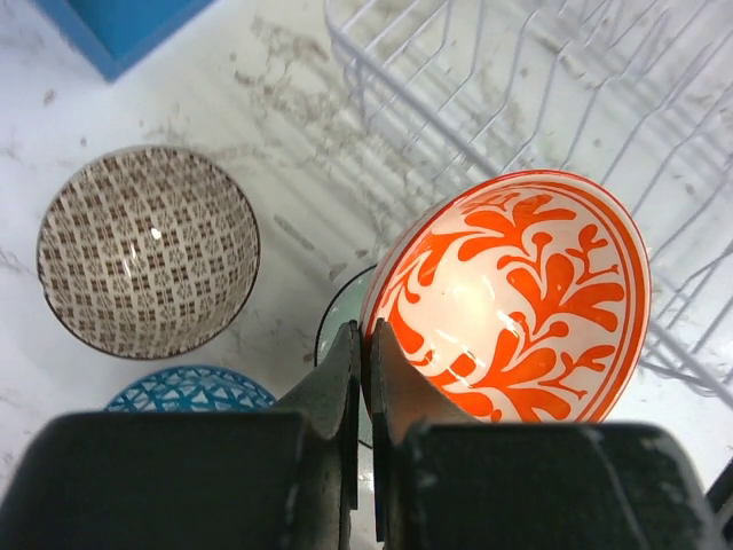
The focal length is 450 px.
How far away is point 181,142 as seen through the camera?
30.9 centimetres

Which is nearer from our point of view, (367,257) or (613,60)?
(367,257)

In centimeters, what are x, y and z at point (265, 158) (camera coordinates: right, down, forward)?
(-7.6, -8.3, 31.4)

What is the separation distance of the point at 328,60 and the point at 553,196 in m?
0.24

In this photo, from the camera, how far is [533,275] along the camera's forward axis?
0.18m

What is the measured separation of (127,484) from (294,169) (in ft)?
0.99

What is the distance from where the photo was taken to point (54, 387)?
284 millimetres

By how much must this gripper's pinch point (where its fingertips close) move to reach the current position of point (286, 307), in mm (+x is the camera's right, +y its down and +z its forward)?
(-57, 2, 157)

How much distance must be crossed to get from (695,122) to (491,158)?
0.18m

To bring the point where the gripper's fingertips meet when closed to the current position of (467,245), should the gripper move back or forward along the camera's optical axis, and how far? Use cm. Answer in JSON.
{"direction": "forward", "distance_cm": 2.4}

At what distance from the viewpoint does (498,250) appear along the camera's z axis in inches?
6.93

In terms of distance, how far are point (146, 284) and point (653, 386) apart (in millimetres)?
365

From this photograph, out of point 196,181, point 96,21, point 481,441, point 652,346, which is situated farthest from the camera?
point 652,346

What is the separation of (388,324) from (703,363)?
1.050 feet

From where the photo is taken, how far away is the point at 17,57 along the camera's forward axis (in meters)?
0.30

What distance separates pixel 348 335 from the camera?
0.13 meters

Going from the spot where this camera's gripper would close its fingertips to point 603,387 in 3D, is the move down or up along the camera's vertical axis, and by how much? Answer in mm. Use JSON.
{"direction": "down", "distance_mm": 24}

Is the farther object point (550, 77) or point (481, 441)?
point (550, 77)

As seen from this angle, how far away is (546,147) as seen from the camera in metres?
0.34

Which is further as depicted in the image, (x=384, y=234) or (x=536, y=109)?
(x=536, y=109)

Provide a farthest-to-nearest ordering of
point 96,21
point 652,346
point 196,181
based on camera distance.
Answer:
point 652,346, point 96,21, point 196,181

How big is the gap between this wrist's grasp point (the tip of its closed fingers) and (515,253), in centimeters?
7.0

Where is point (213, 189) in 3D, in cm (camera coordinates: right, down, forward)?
(-9.4, -5.1, 26.4)

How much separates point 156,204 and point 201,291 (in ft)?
0.20

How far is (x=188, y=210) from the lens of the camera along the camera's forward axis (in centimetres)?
28.8

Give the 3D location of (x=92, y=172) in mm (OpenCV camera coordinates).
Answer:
(-154, -57, 243)

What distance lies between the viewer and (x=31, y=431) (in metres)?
0.28
